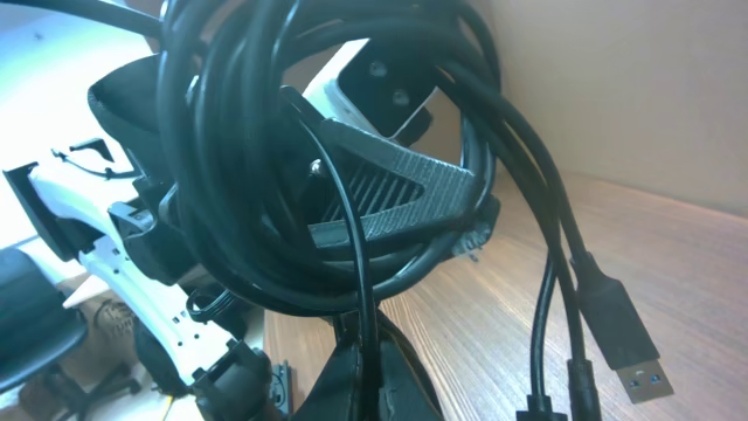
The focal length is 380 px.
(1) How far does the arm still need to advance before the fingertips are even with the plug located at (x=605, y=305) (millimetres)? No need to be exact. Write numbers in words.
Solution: six millimetres
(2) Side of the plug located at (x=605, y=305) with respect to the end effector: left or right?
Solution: right
